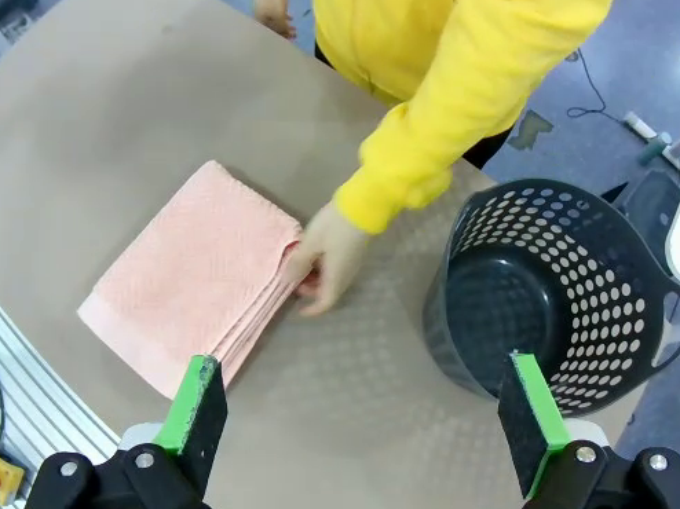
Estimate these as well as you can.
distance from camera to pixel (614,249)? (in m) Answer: 0.506 m
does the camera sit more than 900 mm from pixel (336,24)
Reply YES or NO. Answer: NO
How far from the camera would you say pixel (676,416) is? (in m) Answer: 1.503 m
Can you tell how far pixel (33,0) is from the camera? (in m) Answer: 1.794 m
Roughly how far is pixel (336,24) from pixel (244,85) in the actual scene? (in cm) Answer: 17.1 cm
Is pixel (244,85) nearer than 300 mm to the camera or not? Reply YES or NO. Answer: NO
